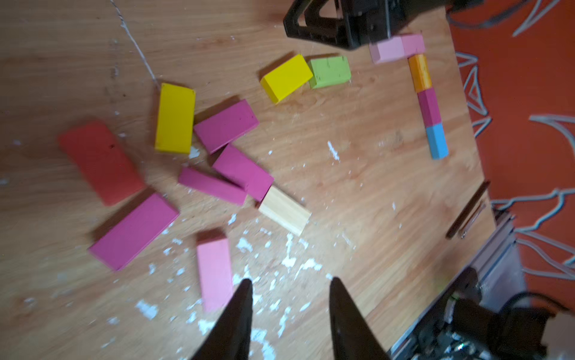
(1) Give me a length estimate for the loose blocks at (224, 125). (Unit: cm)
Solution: 6 cm
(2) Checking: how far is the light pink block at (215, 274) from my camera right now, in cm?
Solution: 19 cm
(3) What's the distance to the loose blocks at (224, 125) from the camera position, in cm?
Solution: 20 cm
